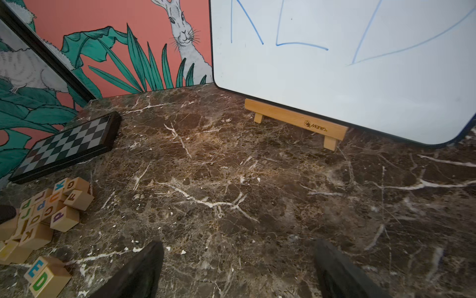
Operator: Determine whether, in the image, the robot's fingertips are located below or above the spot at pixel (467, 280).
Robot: above
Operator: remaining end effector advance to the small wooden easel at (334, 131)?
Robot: 19 cm
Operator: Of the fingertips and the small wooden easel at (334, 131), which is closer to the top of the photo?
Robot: the small wooden easel at (334, 131)
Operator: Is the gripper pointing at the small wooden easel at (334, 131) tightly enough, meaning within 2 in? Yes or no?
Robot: no
